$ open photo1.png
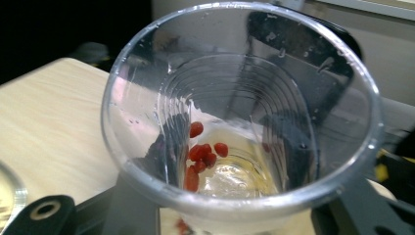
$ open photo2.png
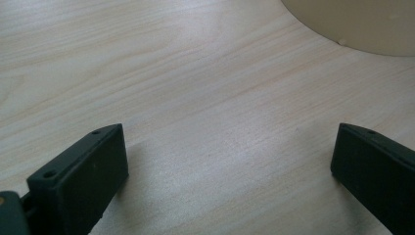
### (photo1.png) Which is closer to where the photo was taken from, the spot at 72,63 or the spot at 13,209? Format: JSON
{"estimate": "spot at 13,209"}

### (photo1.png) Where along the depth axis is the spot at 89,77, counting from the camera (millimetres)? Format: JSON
{"estimate_mm": 537}

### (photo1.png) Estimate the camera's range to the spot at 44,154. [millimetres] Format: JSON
{"estimate_mm": 369}

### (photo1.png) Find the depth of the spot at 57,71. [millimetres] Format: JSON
{"estimate_mm": 549}

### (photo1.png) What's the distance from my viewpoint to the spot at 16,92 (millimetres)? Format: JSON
{"estimate_mm": 478}

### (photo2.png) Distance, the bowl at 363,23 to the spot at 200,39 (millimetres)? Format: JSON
{"estimate_mm": 98}

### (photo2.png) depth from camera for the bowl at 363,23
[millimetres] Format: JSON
{"estimate_mm": 125}

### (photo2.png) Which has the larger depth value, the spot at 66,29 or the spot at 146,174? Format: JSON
{"estimate": "spot at 66,29"}

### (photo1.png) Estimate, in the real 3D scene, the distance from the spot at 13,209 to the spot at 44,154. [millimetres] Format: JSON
{"estimate_mm": 94}

